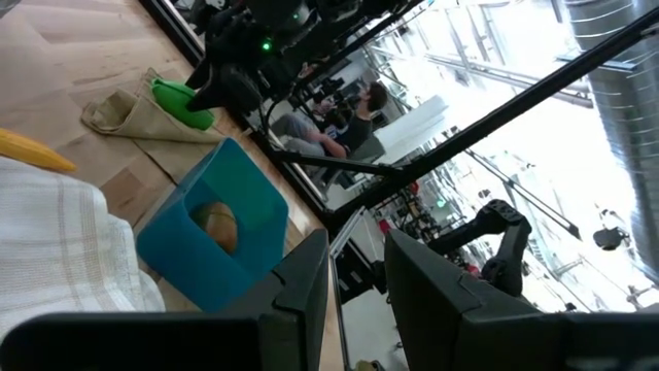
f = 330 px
The point at (624, 119) is at a depth of 2.30 m.
Seen from the camera, the point at (598, 187) lies at a depth of 3.18 m.
The point at (496, 21) is farther from the camera than the point at (632, 145) by 1.10 m.
